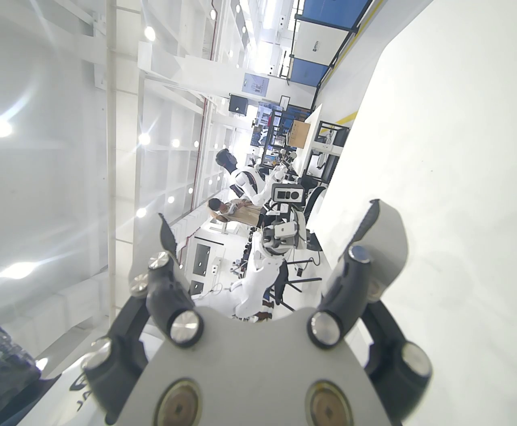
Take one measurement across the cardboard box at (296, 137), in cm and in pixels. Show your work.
True size ≈ 22.3 cm
Endpoints: (294, 146), (301, 122)
Apparent size = sqrt((301 - 294)^2 + (146 - 122)^2) = 25 px
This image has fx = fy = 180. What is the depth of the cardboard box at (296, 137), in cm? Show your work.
Depth = focal length * true size / apparent size = 180 * 22.3 / 25 = 160.6 cm
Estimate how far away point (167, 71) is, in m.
3.033
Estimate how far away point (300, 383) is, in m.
0.047
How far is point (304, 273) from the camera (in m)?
2.962
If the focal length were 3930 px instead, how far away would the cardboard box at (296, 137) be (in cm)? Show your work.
Depth = focal length * true size / apparent size = 3930 * 22.3 / 25 = 3505.6 cm
